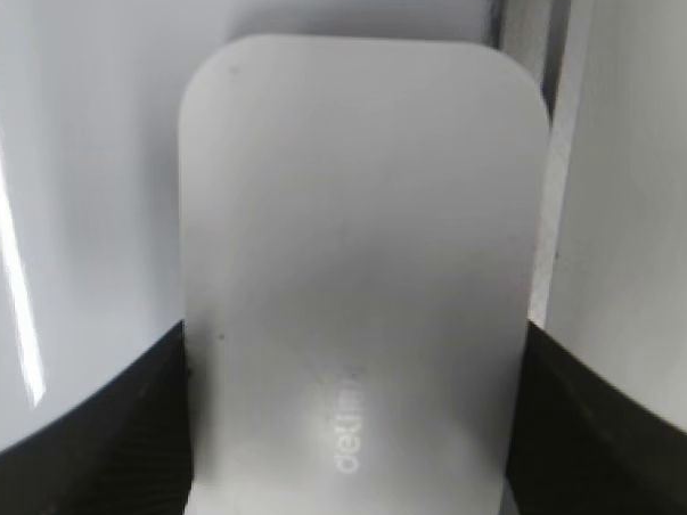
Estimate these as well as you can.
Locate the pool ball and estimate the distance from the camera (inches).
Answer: I'd need a view that shows the pool ball, and this one doesn't.
How far back from the lens is the spot at (292, 509)?
Answer: 4.2 inches
Where in the image do you see the eraser, and how far from the camera (in inches)?
Answer: (352, 231), 3.7 inches
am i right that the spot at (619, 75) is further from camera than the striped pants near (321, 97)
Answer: The camera can't see the striped pants from here.
